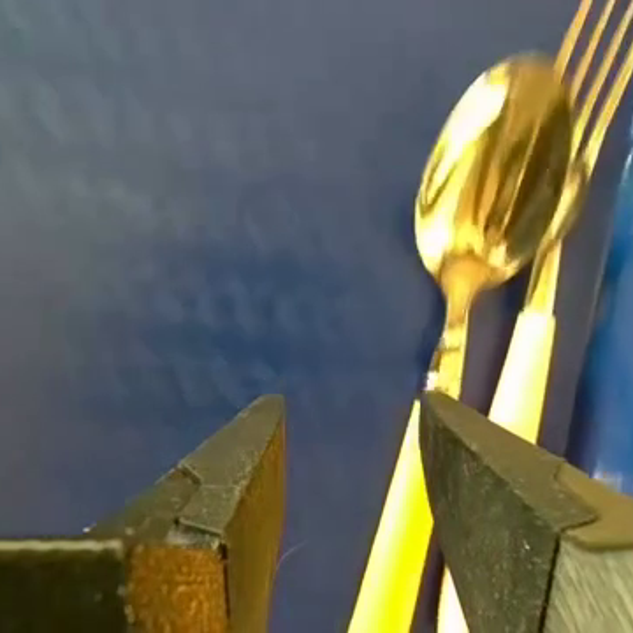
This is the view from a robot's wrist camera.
The spoon @ x=489, y=185 closer than 4 cm to the fingertips? Yes or no?
=> no
